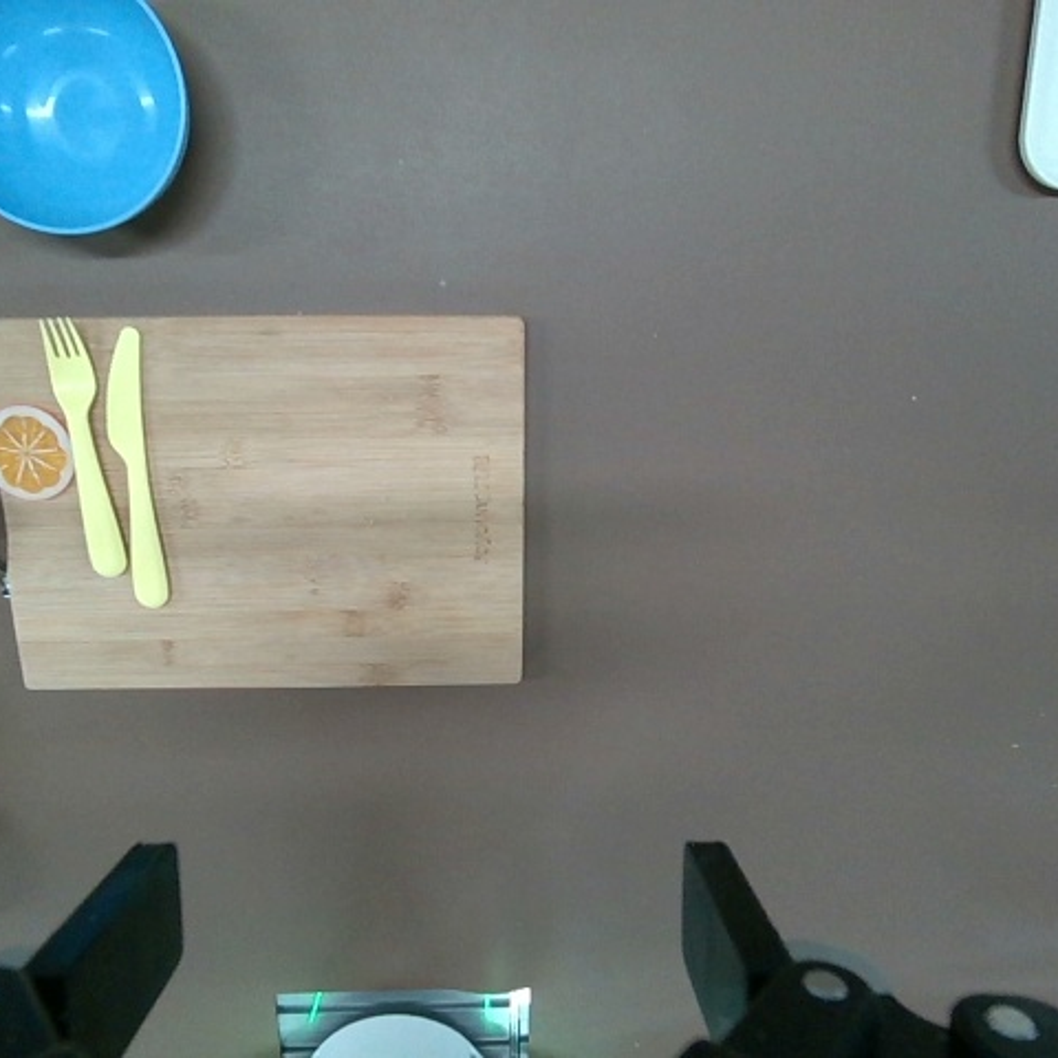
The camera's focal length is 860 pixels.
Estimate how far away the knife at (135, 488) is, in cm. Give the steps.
Actual size ≈ 16.5 cm
Edge pixels: (119, 341), (149, 606)
Apparent size = √((149 − 119)² + (606 − 341)²) = 267 px
Distance from the camera = focal length × actual size ÷ apparent size = 860 × 16.5 ÷ 267 = 53.1 cm
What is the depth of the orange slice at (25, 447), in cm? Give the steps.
Actual size ≈ 5.7 cm
Edge pixels: (25, 406), (25, 499)
Apparent size = 499 − 406 = 93 px
Distance from the camera = focal length × actual size ÷ apparent size = 860 × 5.7 ÷ 93 = 52.7 cm
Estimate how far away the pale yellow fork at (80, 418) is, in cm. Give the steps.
Actual size ≈ 15.8 cm
Edge pixels: (61, 318), (112, 576)
Apparent size = √((112 − 61)² + (576 − 318)²) = 263 px
Distance from the camera = focal length × actual size ÷ apparent size = 860 × 15.8 ÷ 263 = 51.7 cm
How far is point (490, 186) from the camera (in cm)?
50.3
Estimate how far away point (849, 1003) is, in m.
0.100
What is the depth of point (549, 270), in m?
0.516
